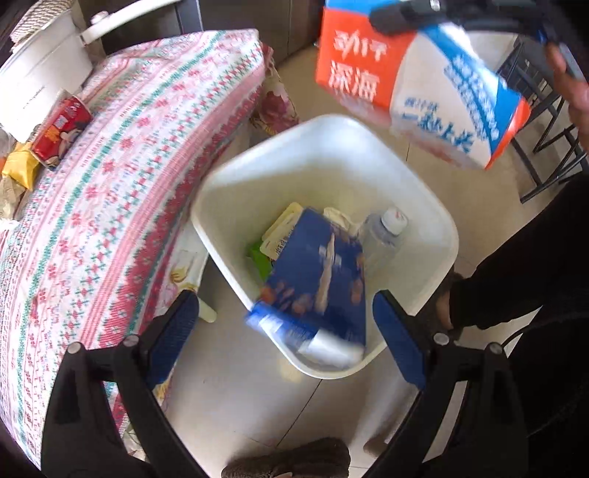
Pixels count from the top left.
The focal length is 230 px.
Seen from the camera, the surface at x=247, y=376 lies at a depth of 363 millimetres.
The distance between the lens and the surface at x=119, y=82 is 205 millimetres.
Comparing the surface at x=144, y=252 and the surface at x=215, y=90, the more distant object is the surface at x=215, y=90.
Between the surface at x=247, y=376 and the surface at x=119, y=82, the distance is 542 millimetres.
